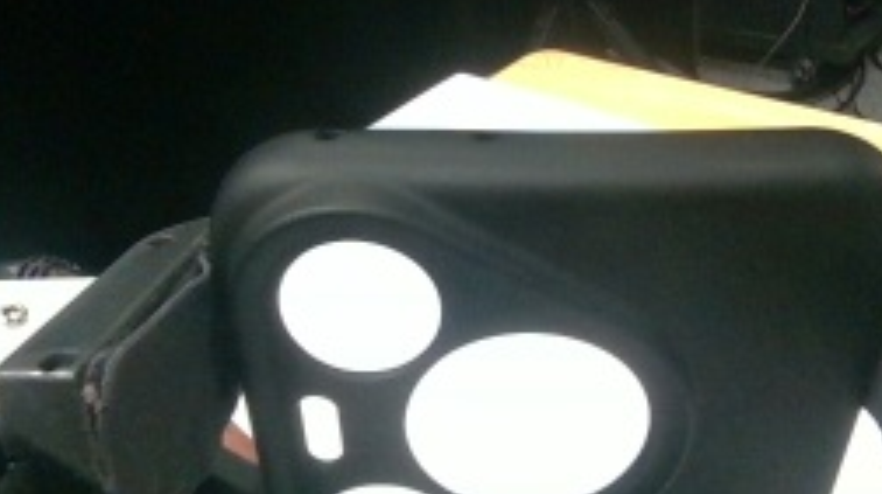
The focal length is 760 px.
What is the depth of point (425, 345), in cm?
8.4
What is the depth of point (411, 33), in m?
1.43
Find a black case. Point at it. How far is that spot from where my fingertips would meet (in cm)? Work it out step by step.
Where the fingertips would meet: at (527, 263), depth ≈ 11.2 cm
Black case: at (698, 247), depth ≈ 8.0 cm
Forward = object depth - fingertip depth = 8.0 - 11.2 = -3.2 cm
Right of the fingertips ≈ 1.5 cm
Down from the fingertips ≈ -0.4 cm
Straight-line distance = sqrt(forward^2 + right^2 + down^2) = sqrt((-3.2)^2 + 1.5^2 + (-0.4)^2) = 3.6 cm
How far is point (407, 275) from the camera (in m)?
0.08
